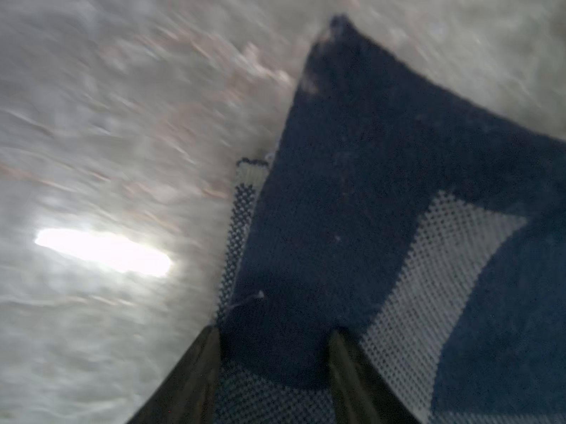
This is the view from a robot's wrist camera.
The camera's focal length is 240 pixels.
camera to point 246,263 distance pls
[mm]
I'd estimate 88 mm.
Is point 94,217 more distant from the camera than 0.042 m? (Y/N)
Y
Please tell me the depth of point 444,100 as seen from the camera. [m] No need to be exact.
Point 444,100 sits about 0.10 m away.
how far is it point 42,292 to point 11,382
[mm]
Looks like 35 mm.
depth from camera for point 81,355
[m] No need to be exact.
I'd estimate 0.09 m.
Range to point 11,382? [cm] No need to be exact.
Its depth is about 8 cm.
